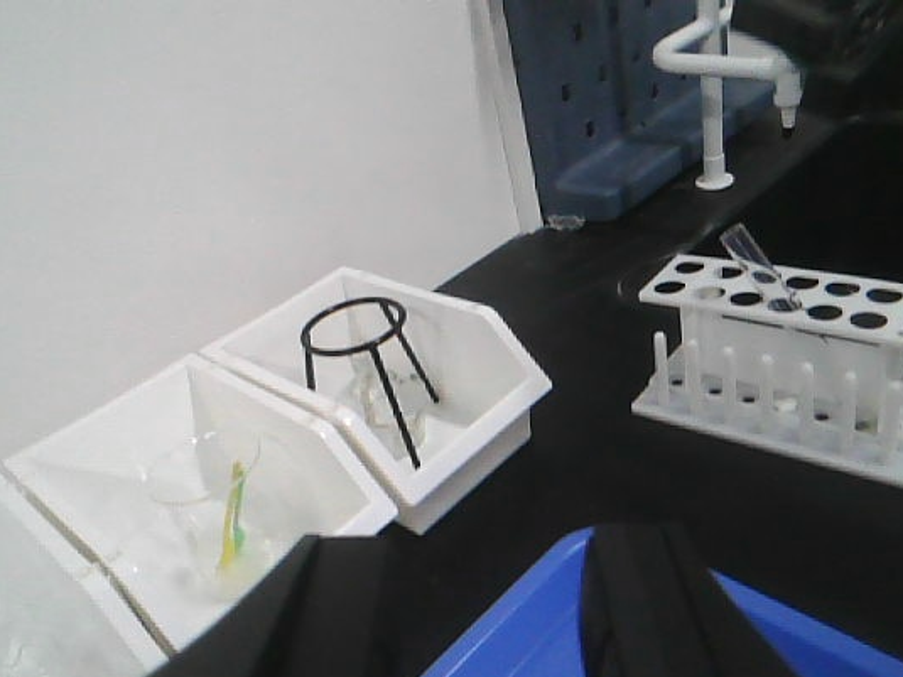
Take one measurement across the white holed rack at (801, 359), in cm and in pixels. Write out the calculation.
True span ≈ 13.6 cm
Edges: (785, 453), (817, 270)
Apparent span = √((817 − 785)² + (453 − 270)²) = 186 px
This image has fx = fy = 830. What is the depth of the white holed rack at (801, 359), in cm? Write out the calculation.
Depth = focal length × true span / apparent span = 830 × 13.6 / 186 = 60.7 cm
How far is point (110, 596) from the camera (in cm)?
46.5
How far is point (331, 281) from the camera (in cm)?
74.6
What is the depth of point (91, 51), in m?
0.62
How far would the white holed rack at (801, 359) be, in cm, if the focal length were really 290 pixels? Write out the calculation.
Depth = focal length × true span / apparent span = 290 × 13.6 / 186 = 21.2 cm
